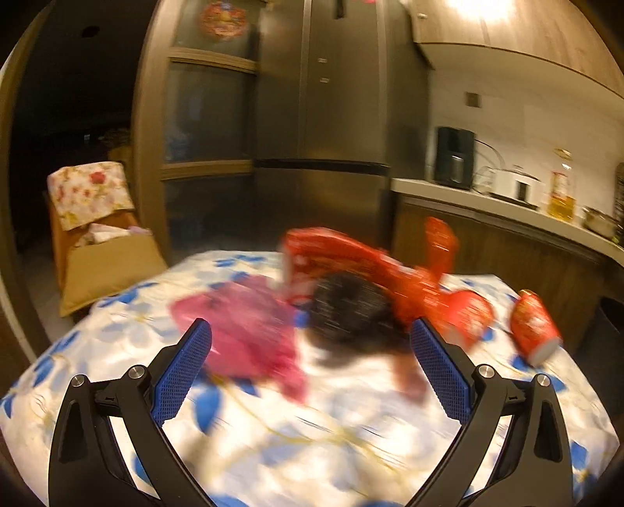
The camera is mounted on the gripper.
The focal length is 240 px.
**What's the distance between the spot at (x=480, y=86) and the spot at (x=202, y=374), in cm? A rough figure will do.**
Roughly 166 centimetres.

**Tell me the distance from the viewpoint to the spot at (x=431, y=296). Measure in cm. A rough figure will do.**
Roughly 20 centimetres.

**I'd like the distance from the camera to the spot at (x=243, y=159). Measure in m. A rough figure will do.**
Roughly 1.24 metres.

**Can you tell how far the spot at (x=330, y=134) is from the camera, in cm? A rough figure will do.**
Roughly 85 centimetres.

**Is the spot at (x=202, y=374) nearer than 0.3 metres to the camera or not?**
Yes.

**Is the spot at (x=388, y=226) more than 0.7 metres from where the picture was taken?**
Yes.

